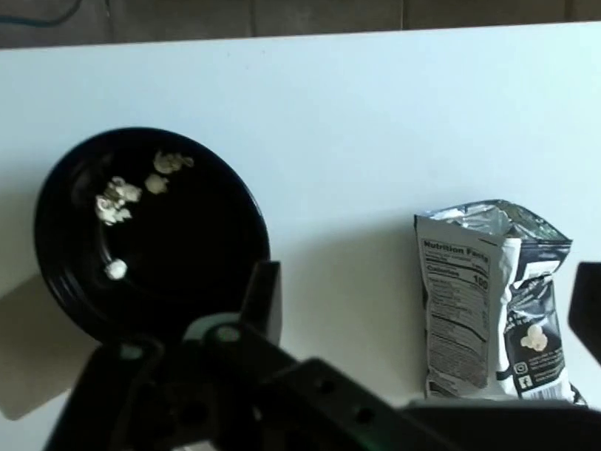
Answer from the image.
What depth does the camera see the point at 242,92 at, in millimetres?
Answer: 418 mm
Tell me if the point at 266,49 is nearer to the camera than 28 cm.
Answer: no
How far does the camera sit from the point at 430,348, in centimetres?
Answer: 42.4 cm
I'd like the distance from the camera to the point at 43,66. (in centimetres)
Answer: 43.9 cm
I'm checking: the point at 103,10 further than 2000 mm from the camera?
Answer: no
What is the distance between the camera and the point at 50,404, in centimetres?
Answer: 52.4 cm
